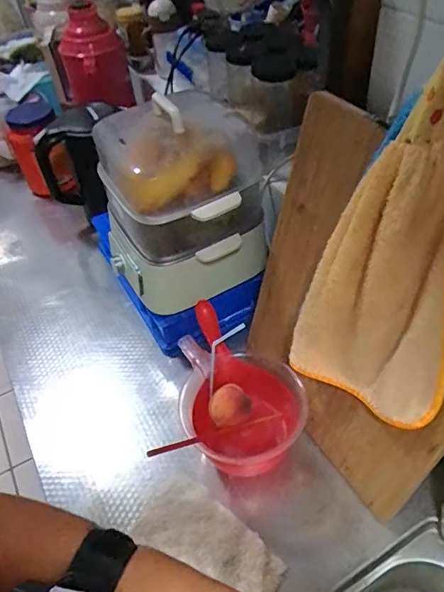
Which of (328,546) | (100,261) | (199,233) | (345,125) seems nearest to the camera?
(345,125)

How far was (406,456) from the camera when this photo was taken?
1.811 ft

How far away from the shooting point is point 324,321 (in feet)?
1.794

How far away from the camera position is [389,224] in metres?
0.428

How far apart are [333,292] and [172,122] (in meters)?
0.319

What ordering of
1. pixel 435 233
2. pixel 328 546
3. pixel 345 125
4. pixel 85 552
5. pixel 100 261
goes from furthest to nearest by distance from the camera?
1. pixel 100 261
2. pixel 328 546
3. pixel 345 125
4. pixel 435 233
5. pixel 85 552

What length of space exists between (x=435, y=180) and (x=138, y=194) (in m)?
0.378

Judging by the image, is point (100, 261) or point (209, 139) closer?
point (209, 139)

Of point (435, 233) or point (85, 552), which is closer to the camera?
point (85, 552)

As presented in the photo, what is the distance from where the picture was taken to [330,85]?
528mm

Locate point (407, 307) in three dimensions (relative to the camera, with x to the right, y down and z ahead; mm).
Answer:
(190, 11, 477)

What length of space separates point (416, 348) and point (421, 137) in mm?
207

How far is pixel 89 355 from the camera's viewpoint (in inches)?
33.39

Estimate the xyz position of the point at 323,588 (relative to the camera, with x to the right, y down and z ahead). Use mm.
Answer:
(126, 361, 576)

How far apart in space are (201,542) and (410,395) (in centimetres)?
33.3

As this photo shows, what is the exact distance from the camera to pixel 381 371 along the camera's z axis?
53.1 cm

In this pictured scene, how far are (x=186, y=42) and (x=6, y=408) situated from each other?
4.735ft

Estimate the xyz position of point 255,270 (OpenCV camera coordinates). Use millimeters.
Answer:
(57, -43, 793)

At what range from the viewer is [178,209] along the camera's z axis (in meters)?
0.662

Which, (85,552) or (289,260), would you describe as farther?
(289,260)

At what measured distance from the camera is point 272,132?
2.662 feet

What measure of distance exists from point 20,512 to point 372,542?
0.457 metres

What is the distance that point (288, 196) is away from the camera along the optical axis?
605 mm
